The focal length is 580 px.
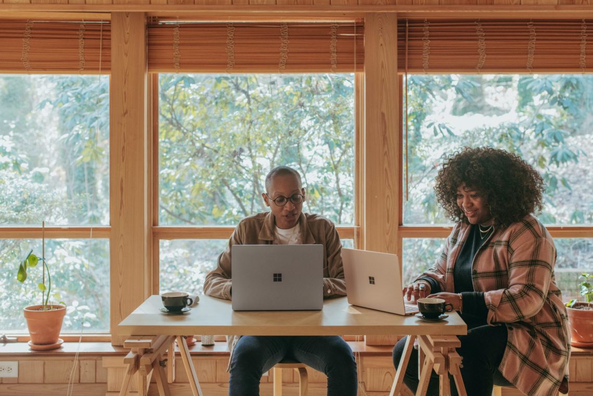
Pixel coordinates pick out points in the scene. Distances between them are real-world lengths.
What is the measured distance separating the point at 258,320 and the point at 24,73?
7.04ft

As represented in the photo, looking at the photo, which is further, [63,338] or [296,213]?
[63,338]

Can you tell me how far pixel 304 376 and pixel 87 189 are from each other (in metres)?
1.69

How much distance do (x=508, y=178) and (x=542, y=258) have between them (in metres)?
0.36

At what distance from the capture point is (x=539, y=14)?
3117 millimetres

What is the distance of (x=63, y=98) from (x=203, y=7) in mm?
981

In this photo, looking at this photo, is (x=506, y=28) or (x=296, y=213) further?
(x=506, y=28)

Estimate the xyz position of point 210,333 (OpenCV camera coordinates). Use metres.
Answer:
(-0.29, 0.46, 1.97)

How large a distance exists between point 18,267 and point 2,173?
54cm

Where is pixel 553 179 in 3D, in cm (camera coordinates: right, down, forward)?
(148, -11, 335)

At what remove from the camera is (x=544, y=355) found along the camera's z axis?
219 centimetres

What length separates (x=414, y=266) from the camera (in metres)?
3.33

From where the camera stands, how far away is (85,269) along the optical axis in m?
3.29

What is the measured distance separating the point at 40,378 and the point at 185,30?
205 centimetres

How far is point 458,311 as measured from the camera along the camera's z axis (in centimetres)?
251

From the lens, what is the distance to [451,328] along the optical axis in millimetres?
1981

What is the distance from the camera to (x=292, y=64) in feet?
10.5

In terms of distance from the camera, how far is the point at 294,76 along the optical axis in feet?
10.8

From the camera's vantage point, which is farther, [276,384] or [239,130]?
[239,130]

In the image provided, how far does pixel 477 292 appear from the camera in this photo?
222 cm

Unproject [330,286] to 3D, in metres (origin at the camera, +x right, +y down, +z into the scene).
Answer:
(0.14, 0.37, 2.41)
